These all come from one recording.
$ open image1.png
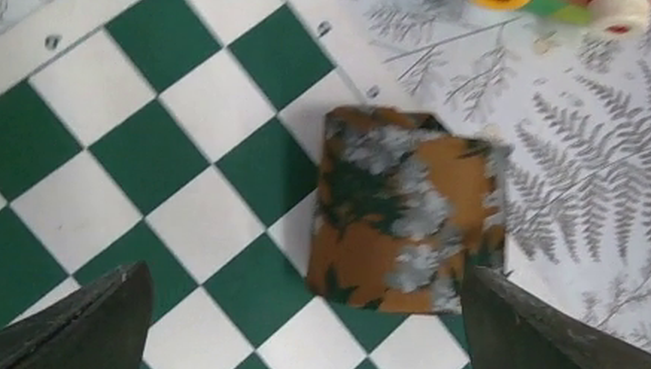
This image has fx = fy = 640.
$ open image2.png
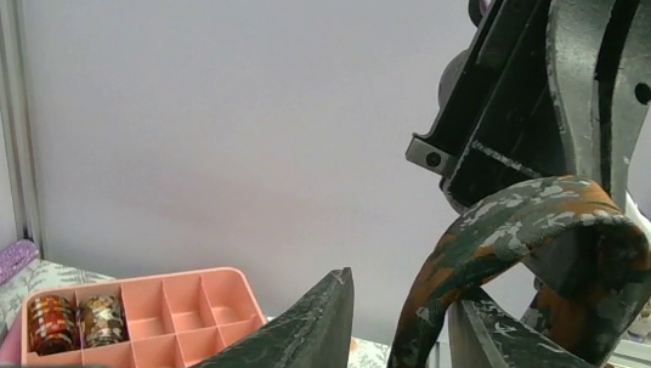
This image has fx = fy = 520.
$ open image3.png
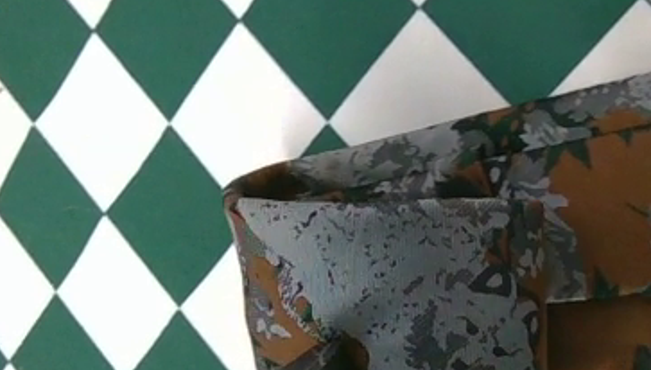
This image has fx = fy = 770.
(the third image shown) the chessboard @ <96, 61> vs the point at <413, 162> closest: the point at <413, 162>
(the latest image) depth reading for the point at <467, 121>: 17.5 cm
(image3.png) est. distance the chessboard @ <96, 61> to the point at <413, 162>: 11.1 cm
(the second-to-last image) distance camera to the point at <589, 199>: 11.9 cm
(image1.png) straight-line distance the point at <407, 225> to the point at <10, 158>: 15.8 cm
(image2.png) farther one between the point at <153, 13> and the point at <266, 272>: the point at <266, 272>
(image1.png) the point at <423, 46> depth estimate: 31.4 cm
